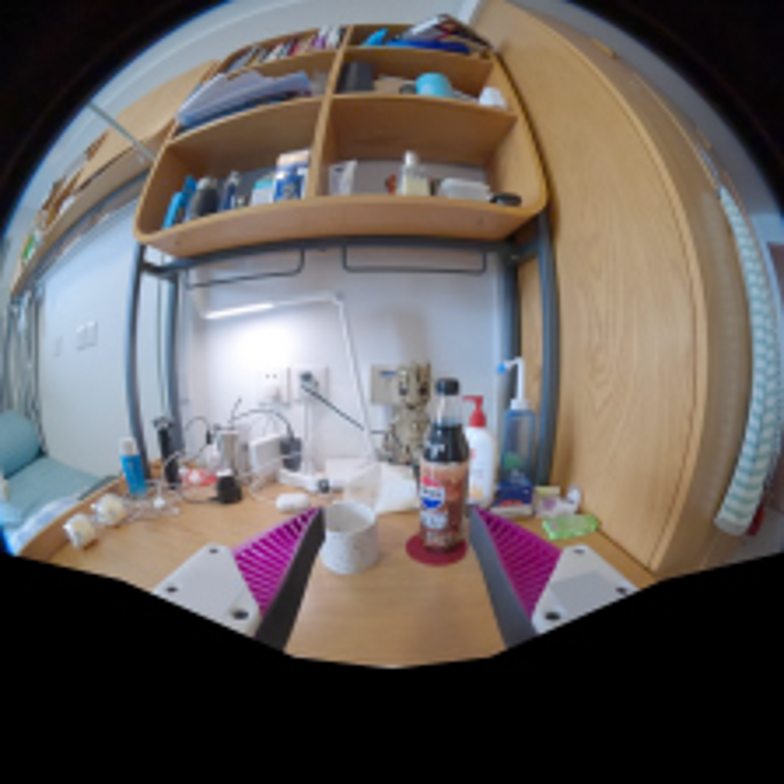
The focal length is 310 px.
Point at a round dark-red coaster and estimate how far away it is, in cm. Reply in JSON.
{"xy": [414, 547], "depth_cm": 39.6}
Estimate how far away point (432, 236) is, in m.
0.570
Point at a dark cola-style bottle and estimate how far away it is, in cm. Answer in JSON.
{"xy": [446, 453], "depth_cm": 36.4}
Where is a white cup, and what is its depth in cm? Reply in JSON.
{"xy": [348, 544], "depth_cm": 33.0}
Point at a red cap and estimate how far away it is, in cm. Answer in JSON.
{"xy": [477, 418], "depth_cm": 50.1}
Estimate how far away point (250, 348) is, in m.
0.693
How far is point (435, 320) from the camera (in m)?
0.720
